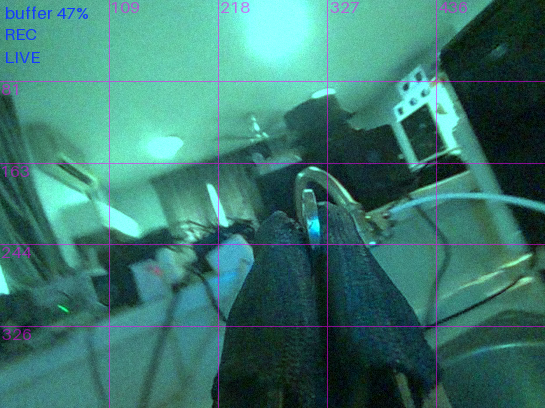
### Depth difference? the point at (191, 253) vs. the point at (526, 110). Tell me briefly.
The gap is 0.108 m.

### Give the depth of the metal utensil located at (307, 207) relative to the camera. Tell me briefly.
Roughly 0.088 m.

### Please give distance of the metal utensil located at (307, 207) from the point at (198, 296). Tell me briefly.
About 0.469 m.

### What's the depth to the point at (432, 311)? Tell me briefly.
Estimated at 0.603 m.

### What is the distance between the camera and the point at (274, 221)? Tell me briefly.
Somewhere near 0.090 m.

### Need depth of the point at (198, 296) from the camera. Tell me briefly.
Looks like 0.522 m.

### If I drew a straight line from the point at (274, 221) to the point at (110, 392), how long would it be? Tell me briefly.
Straight line: 0.519 m.

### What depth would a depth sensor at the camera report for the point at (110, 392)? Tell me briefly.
Maybe 0.483 m.

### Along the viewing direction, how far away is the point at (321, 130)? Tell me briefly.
The camera is 0.756 m from the point at (321, 130).

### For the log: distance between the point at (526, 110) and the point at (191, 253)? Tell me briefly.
Somewhere around 0.513 m.

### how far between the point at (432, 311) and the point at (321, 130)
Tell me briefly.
It comes to 0.414 m.

